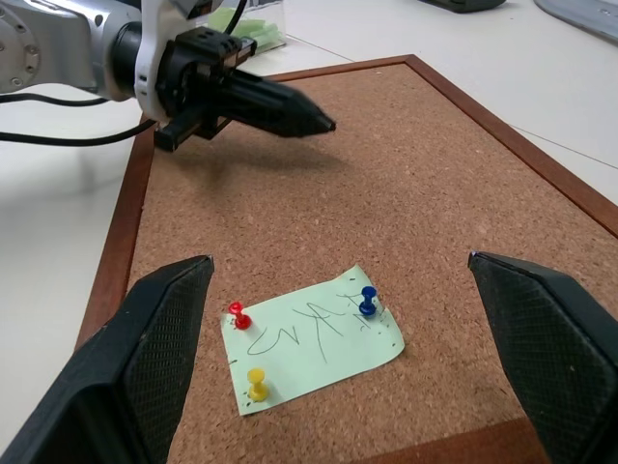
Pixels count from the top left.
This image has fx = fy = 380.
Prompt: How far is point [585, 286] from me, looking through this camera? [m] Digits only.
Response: 0.179

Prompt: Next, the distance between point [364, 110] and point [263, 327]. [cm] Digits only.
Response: 22.6

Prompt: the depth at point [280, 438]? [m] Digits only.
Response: 0.140

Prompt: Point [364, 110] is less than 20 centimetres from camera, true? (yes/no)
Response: no

